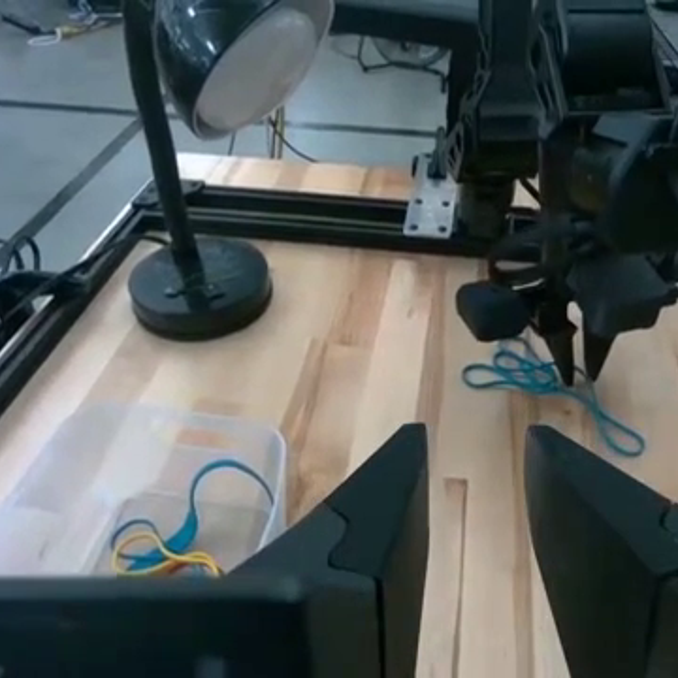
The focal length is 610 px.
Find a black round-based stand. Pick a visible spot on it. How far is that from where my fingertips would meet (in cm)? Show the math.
Where the fingertips would meet: at (480, 451), depth ≈ 11.0 cm
Black round-based stand: at (189, 309), depth ≈ 52.6 cm
Forward = object depth − fingertip depth = 52.6 − 11.0 = 41.6 cm
Right of the fingertips ≈ -21.2 cm
Down from the fingertips ≈ -4.9 cm
Distance = √(forward² + right² + down²) = √(41.6² + (-21.2)² + (-4.9)²) = 46.9 cm
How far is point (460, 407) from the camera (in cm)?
48.9
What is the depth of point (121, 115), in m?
2.84
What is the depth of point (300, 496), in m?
0.42
